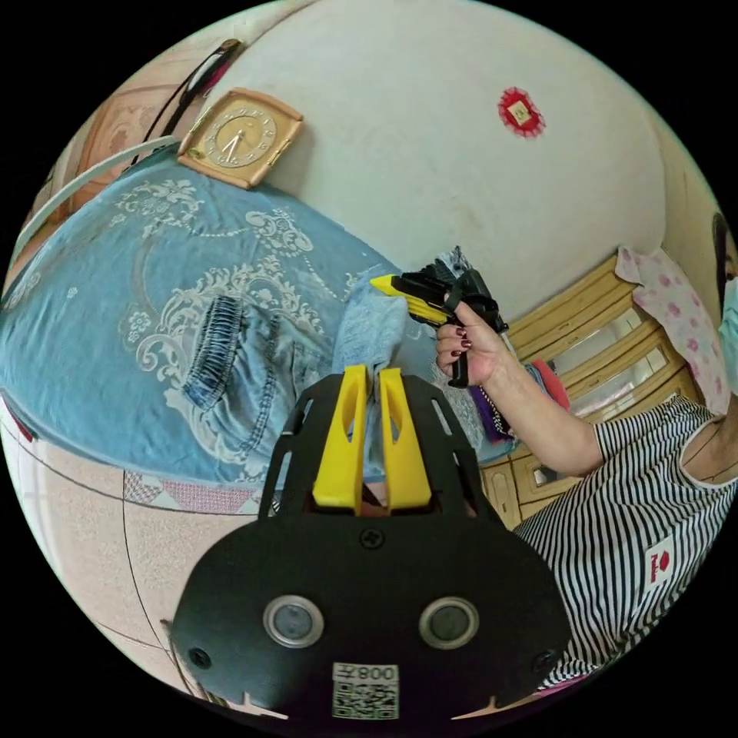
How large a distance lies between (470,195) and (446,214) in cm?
19.2

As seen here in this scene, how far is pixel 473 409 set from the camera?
1.109 metres

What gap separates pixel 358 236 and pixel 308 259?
55.9cm

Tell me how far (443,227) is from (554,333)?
1.519 m

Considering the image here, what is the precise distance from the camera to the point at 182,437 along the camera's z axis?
0.258m

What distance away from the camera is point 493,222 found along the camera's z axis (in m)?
1.050

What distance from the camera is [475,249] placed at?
123.9 cm

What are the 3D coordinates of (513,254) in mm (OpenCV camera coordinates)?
(1089, -924, 1281)

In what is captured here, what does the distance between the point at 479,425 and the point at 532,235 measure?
56.12 inches

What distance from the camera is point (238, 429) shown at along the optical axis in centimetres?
31.6

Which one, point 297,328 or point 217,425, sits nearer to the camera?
point 217,425

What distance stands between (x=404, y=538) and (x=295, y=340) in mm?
487

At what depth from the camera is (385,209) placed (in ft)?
3.167

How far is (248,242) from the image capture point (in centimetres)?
53.7

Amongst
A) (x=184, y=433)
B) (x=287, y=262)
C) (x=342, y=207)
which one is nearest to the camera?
(x=184, y=433)

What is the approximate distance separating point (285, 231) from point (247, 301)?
0.434m

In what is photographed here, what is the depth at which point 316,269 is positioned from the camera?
710mm

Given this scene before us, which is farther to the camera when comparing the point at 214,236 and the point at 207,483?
the point at 214,236

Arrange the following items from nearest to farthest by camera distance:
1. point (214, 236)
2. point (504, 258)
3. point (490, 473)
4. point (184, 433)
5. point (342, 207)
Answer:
1. point (184, 433)
2. point (214, 236)
3. point (342, 207)
4. point (504, 258)
5. point (490, 473)

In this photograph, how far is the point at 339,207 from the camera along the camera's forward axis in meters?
0.928

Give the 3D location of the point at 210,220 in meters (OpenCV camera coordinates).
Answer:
(-0.504, -0.488, 0.454)

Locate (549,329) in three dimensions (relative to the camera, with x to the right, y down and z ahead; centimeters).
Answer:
(175.5, -46.1, 167.1)

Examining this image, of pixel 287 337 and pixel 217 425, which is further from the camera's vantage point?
pixel 287 337
